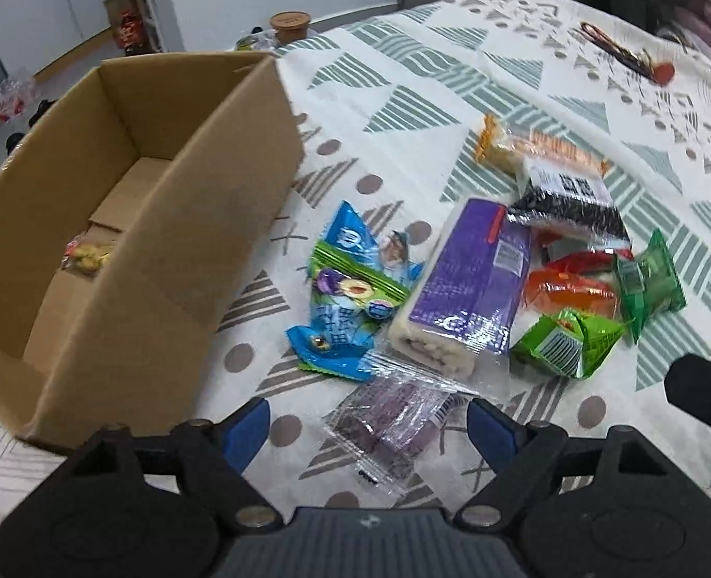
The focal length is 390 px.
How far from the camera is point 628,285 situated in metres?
0.166

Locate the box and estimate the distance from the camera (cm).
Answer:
(130, 226), 11.3 cm

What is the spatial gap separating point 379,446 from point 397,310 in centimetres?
6.1

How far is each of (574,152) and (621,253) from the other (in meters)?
0.089

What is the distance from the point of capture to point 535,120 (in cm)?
27.0

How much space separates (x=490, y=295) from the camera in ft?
0.522

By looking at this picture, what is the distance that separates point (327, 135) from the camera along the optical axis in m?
0.257

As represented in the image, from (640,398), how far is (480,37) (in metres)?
0.387

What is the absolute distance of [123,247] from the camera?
11.1 centimetres

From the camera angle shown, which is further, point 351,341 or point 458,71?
point 458,71

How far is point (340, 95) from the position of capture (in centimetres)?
28.8

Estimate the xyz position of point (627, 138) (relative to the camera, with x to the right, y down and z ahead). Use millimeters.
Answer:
(239, -138, 258)

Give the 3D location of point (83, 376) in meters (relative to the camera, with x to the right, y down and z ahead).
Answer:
(-0.090, 0.027, 0.101)

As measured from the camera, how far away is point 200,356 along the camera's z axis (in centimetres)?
16.4

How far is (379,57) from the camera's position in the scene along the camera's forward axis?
0.320 m

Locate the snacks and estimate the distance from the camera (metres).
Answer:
[476, 288], 0.162 metres

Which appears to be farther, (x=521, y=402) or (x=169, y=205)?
(x=521, y=402)

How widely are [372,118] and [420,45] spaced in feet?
0.464

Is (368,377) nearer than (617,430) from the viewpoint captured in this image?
No
